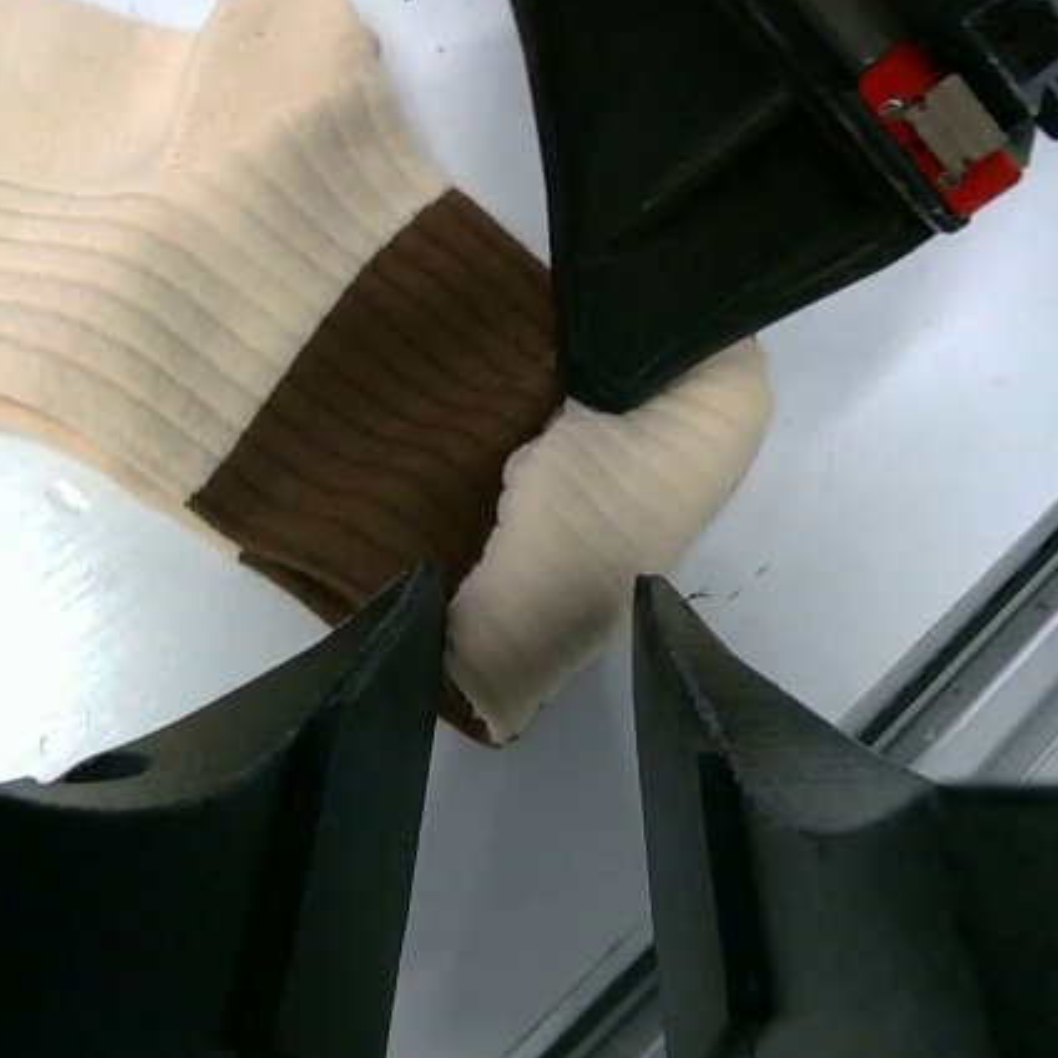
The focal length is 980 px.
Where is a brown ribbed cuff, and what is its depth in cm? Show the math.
Position in the image: (365, 470)
Edges: (289, 591), (533, 259)
Size in pixels = √((533 - 289)² + (591 - 259)²) = 412 px
True size ≈ 7.6 cm
Depth = focal length × true size / size in pixels = 980 × 7.6 / 412 = 18.1 cm
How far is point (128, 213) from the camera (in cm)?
17.1
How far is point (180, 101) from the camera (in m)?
0.178
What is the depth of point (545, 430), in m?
0.178
